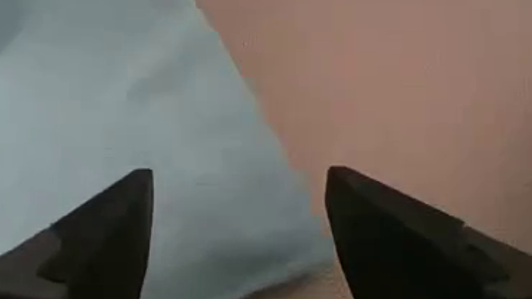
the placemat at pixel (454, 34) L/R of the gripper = Right
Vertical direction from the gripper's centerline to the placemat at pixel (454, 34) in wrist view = Up
